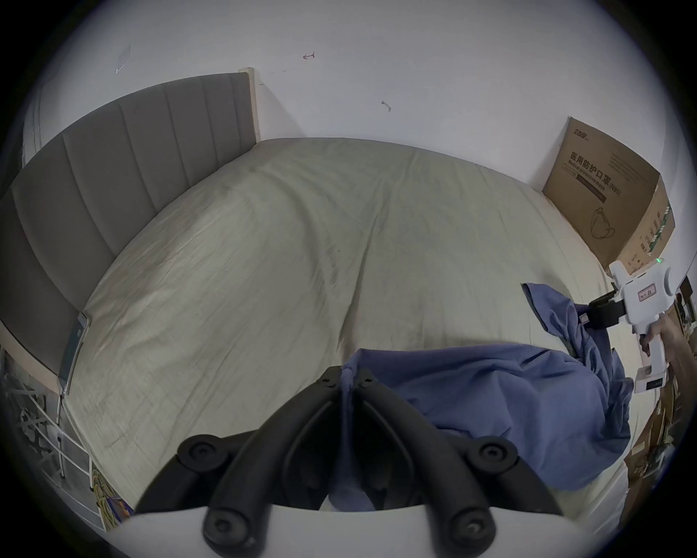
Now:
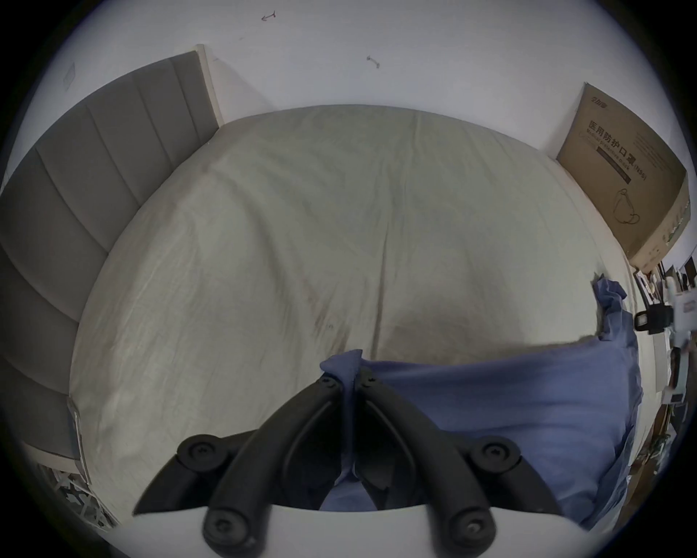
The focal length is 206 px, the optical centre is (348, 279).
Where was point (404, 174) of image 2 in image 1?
[394, 187]
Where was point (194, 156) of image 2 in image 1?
[238, 160]
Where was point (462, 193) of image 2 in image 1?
[434, 200]
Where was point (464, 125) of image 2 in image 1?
[454, 160]
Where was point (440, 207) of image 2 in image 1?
[415, 205]
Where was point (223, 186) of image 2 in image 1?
[269, 181]
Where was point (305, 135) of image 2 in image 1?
[329, 158]
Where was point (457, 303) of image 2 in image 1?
[417, 249]
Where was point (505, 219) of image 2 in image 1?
[465, 216]
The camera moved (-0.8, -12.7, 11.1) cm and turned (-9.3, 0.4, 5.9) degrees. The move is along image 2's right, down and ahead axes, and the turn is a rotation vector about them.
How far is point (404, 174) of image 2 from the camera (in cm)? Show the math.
In image 1: (394, 187)
Lens distortion: too large to triangulate
Estimated depth: about 28.5 cm
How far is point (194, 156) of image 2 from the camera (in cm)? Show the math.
In image 1: (238, 160)
Lens distortion: too large to triangulate
Estimated depth: about 40.9 cm
